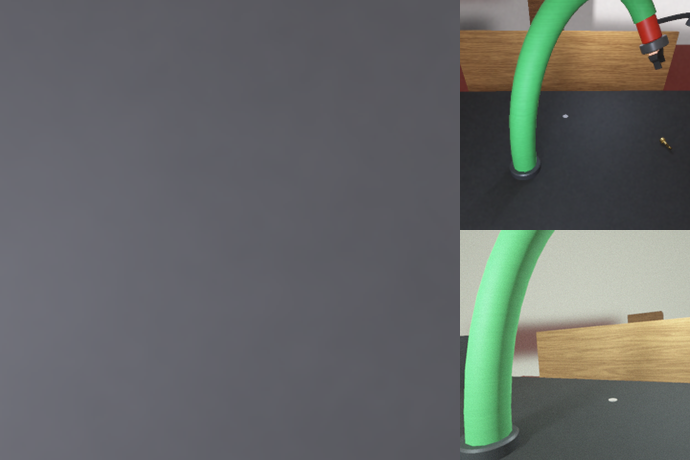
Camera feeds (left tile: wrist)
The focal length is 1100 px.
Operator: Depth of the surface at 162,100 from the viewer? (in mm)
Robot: around 366 mm
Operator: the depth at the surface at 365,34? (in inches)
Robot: around 14.3 in
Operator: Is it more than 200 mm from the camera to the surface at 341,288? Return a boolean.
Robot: true
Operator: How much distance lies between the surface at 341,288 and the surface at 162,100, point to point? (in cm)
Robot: around 9.2 cm
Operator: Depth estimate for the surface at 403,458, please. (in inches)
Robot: around 16.2 in
